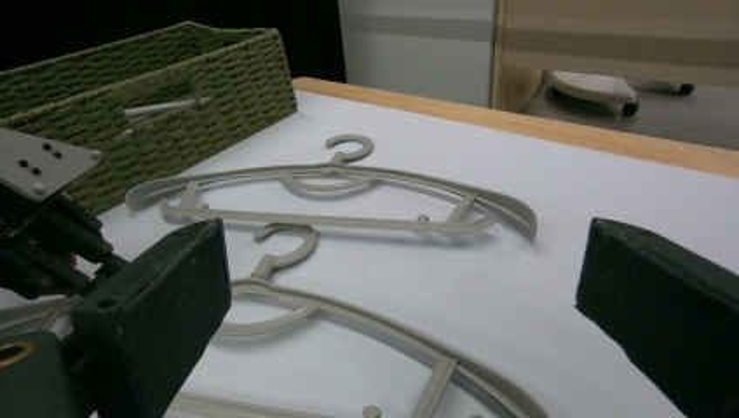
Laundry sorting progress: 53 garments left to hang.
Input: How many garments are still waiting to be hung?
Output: 53 garments.
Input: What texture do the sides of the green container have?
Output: They have a woven, braided texture.
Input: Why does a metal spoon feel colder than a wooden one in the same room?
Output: Metal conducts heat away from your hand faster than wood does.
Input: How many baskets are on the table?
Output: Just one.
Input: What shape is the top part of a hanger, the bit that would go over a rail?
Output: It is a curved, open hook.
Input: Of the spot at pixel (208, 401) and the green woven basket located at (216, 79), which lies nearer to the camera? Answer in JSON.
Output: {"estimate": "spot at pixel (208, 401)"}
